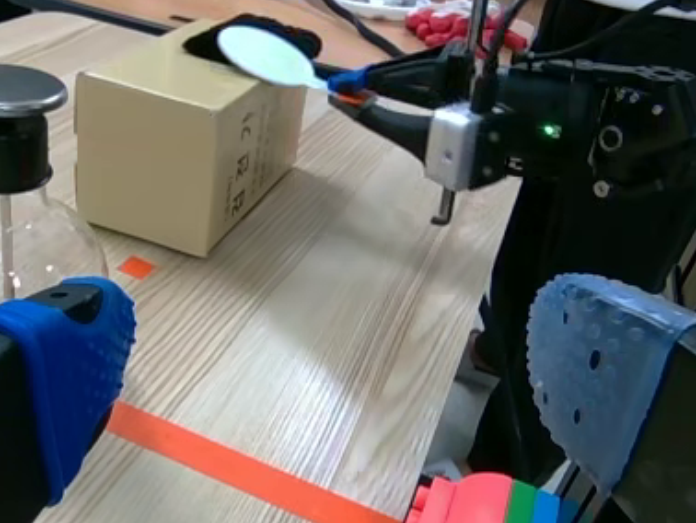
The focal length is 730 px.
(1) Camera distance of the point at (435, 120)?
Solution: 16 inches
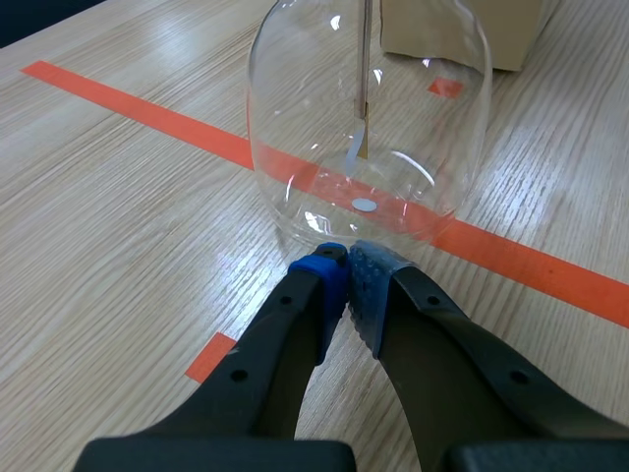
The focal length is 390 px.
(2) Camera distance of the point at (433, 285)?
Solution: 4 inches
